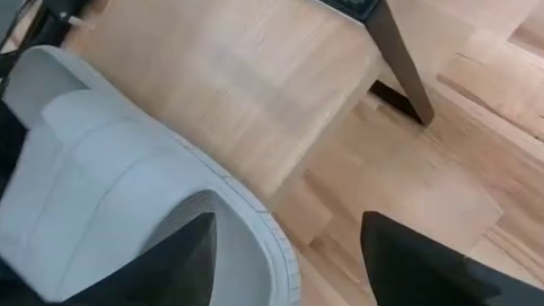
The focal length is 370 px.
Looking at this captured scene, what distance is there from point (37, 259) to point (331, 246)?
0.691ft

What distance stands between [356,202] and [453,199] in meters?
0.07

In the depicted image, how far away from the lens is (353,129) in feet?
1.01

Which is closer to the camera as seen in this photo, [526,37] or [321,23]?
[321,23]

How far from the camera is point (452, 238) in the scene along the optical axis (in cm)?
26.3

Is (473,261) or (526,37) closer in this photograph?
(473,261)

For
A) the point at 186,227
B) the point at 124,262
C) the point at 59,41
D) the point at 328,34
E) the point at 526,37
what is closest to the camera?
the point at 186,227

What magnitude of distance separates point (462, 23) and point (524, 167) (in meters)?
0.12

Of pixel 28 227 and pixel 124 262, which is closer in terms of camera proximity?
pixel 124 262

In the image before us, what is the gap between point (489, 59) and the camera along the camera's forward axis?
272mm

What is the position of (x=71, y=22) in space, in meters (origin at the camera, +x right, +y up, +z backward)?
(-0.299, 0.196, -0.537)

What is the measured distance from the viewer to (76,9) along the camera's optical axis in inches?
21.22

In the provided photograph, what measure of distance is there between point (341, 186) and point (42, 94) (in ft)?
0.75

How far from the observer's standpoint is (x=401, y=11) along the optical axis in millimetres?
308

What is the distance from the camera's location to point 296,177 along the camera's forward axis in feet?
0.56

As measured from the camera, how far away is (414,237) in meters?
0.09

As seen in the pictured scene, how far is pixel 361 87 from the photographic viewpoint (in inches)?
6.35

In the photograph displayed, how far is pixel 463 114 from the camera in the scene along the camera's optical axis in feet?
0.90

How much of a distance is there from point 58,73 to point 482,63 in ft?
0.96

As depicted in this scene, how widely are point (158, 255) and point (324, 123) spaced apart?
10.6 cm

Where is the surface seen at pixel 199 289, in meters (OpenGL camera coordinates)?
(-0.017, -0.032, -0.084)

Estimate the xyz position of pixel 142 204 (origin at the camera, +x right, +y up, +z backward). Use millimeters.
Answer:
(-52, -21, -144)

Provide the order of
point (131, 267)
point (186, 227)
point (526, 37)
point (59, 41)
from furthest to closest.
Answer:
point (59, 41), point (526, 37), point (186, 227), point (131, 267)
